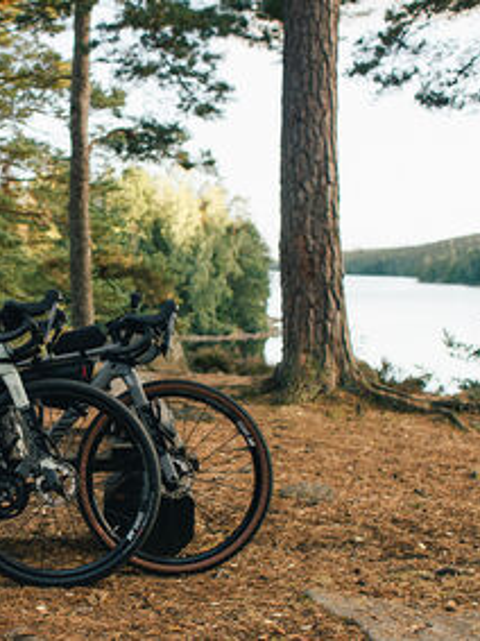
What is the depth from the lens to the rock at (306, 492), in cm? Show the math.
Edge pixels: (278, 490), (334, 495)
Actual size across the view ≈ 33.6 cm
Size in the image = sqrt((334 - 278)^2 + (495 - 490)^2) = 56 px
Focal length ≈ 730 px
Distance = focal length * actual size / size in the image = 730 * 33.6 / 56 = 438.0 cm
